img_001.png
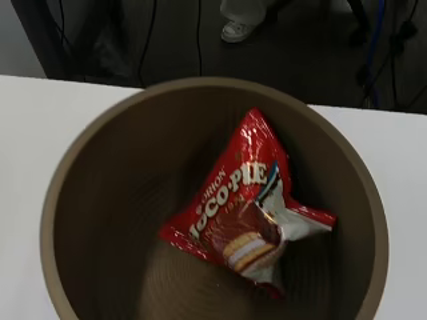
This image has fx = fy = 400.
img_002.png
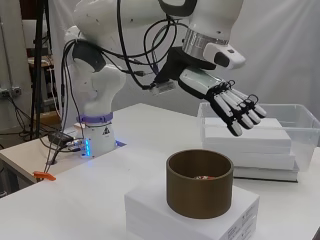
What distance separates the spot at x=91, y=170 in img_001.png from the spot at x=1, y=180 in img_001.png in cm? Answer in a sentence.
My estimate is 24.2 centimetres.
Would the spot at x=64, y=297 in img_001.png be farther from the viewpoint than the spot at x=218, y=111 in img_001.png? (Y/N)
N.
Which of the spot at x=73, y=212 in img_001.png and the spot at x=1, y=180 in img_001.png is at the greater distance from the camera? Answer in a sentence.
The spot at x=1, y=180 in img_001.png lies farther out.
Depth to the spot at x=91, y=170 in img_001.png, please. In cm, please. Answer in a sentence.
The camera is 23.2 centimetres from the spot at x=91, y=170 in img_001.png.
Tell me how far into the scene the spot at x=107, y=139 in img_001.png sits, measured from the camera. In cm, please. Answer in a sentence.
The depth is 23.2 centimetres.
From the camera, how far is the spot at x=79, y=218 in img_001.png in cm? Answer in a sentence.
It's about 22.9 centimetres away.
